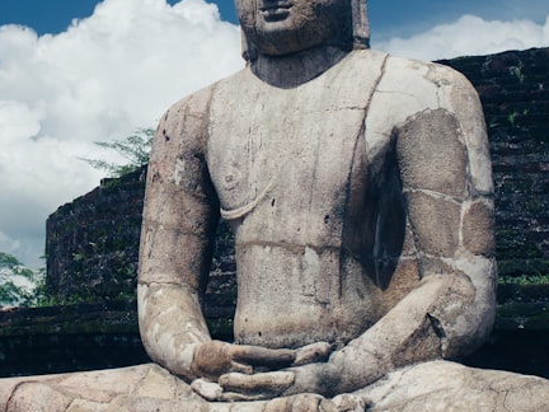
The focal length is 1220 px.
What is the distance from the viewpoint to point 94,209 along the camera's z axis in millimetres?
11973

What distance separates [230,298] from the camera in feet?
30.5

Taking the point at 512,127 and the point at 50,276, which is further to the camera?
the point at 50,276

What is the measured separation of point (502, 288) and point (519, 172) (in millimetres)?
1815

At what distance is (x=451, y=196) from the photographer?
3610 millimetres

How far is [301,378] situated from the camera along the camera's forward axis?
10.8ft

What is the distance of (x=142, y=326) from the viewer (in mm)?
3793

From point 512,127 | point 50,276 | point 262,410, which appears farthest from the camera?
point 50,276

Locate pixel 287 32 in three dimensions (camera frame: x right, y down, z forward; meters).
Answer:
(0.04, -0.53, 3.78)

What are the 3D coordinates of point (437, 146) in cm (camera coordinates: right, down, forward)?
(47, -17, 363)

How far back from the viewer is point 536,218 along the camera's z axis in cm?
942

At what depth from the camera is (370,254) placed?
12.2ft

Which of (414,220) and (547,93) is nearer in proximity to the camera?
(414,220)

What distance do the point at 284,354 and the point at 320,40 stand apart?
104 cm

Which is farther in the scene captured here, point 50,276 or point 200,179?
point 50,276

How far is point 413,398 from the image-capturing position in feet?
10.5

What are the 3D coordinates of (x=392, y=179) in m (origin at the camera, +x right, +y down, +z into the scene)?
(0.35, -0.08, 3.75)

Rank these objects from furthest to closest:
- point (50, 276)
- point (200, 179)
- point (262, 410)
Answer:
point (50, 276)
point (200, 179)
point (262, 410)

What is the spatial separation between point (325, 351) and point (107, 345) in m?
6.29

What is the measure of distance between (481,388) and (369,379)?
1.10ft

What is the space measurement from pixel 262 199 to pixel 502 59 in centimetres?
702

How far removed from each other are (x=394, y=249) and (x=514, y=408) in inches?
34.4

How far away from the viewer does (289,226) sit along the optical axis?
363cm
